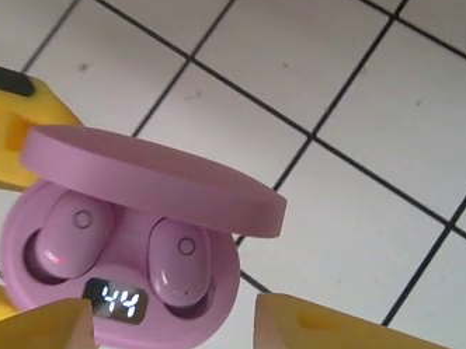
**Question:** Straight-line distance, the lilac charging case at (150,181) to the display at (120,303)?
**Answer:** 40 mm.

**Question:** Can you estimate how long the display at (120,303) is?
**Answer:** 15 mm.

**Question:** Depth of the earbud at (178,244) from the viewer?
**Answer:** 130 mm.

